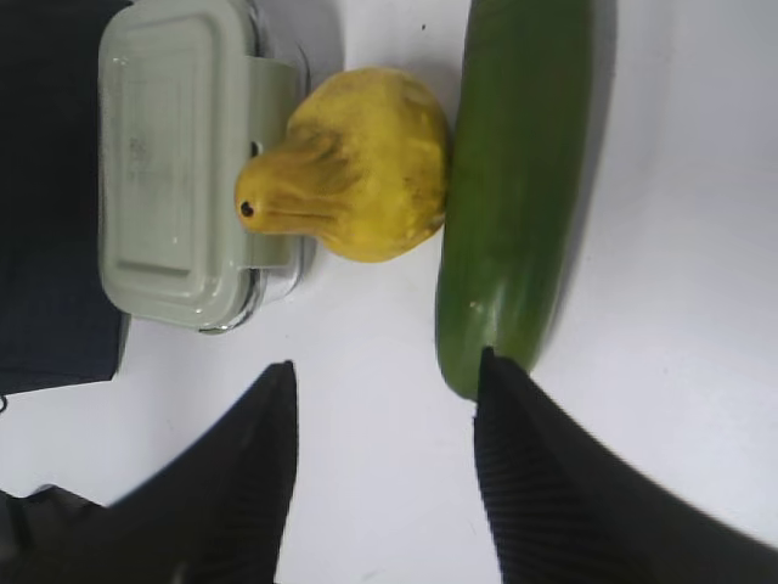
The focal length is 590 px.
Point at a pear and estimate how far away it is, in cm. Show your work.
Location: (354, 166)
Opposite edges: (327, 248), (378, 67)
Span in pixels = sqrt((378 - 327)^2 + (248 - 67)^2) = 188 px
Actual span: about 6.8 cm
Distance from the camera = focal length * actual span / span in pixels = 590 * 6.8 / 188 = 21.3 cm
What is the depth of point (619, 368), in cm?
21.7
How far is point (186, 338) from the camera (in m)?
0.351
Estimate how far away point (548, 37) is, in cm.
18.9
